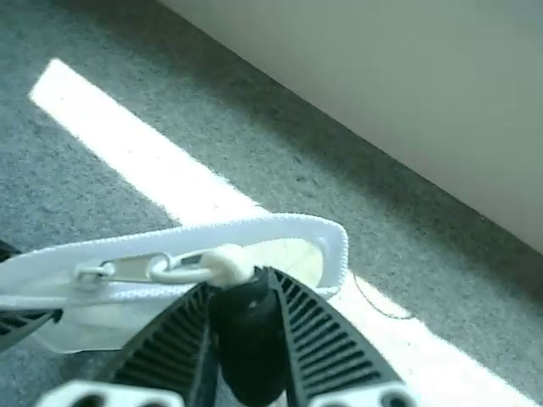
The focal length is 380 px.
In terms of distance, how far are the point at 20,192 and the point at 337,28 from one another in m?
0.39

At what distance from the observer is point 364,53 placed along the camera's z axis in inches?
18.57

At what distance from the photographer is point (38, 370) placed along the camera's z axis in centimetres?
26.7

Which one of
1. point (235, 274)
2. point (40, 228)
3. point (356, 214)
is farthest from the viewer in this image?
point (356, 214)

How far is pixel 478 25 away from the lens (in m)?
0.39

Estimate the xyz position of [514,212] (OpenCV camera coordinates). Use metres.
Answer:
(0.292, 0.011, 0.482)

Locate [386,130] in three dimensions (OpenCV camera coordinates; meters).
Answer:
(0.140, -0.099, 0.511)

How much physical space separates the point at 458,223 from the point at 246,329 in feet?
1.45

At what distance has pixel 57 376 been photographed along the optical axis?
0.27 meters

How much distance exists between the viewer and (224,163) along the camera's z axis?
1.419 ft

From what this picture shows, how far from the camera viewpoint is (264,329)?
0.11 m

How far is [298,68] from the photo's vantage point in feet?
1.74

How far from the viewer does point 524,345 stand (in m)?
0.39

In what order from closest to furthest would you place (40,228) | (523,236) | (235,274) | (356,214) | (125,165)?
1. (235,274)
2. (40,228)
3. (125,165)
4. (356,214)
5. (523,236)

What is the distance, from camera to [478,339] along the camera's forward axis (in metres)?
0.38

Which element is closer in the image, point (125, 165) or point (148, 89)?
point (125, 165)

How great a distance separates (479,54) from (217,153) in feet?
0.99

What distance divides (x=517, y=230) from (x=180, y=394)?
1.722 ft

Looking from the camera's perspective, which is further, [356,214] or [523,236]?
[523,236]

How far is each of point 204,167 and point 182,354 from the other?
0.35 meters

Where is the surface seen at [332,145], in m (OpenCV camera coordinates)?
(0.067, -0.077, 0.503)

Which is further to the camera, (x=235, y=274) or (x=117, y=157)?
(x=117, y=157)

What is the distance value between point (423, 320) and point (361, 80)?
29.9cm
